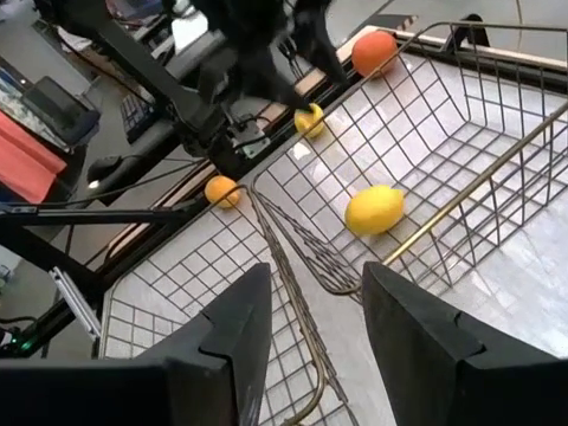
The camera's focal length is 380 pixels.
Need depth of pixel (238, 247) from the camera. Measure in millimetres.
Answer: About 592 millimetres.
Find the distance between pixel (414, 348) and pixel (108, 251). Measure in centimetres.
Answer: About 86.7 centimetres.
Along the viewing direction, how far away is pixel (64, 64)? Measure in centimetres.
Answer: About 465.4 centimetres.
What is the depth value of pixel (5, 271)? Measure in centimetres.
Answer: About 422.2 centimetres.
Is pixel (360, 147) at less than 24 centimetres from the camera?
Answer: No.
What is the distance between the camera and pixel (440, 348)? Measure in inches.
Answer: About 2.5 inches.
